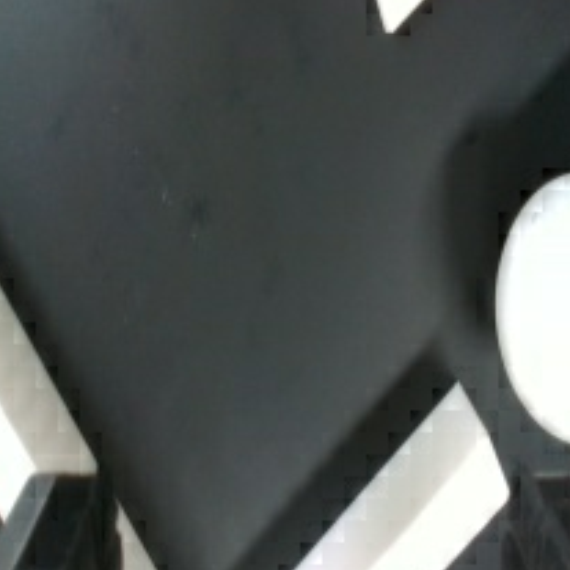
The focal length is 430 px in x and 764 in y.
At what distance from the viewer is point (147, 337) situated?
0.201m

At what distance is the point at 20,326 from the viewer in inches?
7.58

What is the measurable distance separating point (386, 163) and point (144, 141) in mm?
105

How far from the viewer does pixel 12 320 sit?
18.8 centimetres

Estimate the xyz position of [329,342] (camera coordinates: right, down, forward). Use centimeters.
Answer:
(2.1, 1.5, 20.5)

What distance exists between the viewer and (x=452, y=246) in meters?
0.199

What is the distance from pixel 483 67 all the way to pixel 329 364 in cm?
9.9

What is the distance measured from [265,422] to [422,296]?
81 millimetres

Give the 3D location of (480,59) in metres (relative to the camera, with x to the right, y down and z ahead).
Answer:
(0.083, -0.054, 0.185)

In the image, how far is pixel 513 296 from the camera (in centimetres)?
16.7

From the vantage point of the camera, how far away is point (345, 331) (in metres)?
0.204

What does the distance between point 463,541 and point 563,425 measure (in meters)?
0.049

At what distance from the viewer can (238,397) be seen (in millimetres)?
208

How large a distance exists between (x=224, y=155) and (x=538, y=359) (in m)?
0.131

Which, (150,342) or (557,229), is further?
(150,342)

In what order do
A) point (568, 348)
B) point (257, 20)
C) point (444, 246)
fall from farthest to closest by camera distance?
point (444, 246), point (257, 20), point (568, 348)

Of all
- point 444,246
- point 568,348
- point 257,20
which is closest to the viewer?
point 568,348

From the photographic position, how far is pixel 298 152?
189 millimetres

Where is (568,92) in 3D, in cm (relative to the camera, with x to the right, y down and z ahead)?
(12.3, -4.7, 18.9)

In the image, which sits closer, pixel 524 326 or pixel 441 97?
pixel 524 326

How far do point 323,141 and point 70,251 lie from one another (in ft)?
0.377

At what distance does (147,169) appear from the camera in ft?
0.615

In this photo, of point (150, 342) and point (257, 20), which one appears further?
point (150, 342)
